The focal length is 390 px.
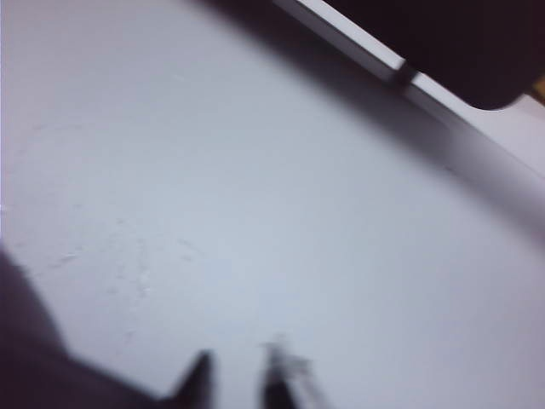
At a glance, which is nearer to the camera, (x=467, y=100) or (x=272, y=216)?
(x=272, y=216)

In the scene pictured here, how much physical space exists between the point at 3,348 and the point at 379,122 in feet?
1.085

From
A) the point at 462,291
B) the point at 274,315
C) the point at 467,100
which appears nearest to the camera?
the point at 274,315

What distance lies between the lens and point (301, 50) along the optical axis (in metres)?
0.393

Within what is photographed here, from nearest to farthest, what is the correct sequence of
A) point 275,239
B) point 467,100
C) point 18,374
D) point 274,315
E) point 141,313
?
point 18,374
point 141,313
point 274,315
point 275,239
point 467,100

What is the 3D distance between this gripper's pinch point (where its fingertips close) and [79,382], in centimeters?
11.4

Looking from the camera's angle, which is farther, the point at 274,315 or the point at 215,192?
the point at 215,192

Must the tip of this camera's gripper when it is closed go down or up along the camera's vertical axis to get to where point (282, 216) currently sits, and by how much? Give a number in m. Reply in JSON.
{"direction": "up", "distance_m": 0.028}

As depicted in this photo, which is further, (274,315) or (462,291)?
(462,291)

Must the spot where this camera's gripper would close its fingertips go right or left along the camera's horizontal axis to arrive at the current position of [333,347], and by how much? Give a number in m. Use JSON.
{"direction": "right", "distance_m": 0.041}

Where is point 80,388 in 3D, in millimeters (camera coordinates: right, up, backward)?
(-85, -80, -168)

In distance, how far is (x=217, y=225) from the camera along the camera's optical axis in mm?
241

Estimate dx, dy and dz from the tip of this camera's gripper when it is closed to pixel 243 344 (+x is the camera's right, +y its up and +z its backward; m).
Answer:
(-0.009, -0.038, -0.110)

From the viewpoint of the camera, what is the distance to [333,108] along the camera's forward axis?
0.357 metres

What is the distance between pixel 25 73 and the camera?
0.249 metres

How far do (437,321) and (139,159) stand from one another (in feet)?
0.736

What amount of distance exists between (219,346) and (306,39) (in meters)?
0.328

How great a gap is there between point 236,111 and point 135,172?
0.332ft

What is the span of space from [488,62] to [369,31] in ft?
0.397

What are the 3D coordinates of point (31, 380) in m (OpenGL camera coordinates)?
(-0.103, -0.074, -0.162)

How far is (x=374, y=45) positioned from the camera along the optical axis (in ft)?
1.499

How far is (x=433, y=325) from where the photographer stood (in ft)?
0.857

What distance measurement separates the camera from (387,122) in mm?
379

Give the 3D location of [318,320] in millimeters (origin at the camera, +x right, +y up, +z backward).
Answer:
(24, -70, -230)

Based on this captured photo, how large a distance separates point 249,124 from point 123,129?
9.4 centimetres

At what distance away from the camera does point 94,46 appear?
286 millimetres

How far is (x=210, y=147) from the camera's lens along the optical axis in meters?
0.274
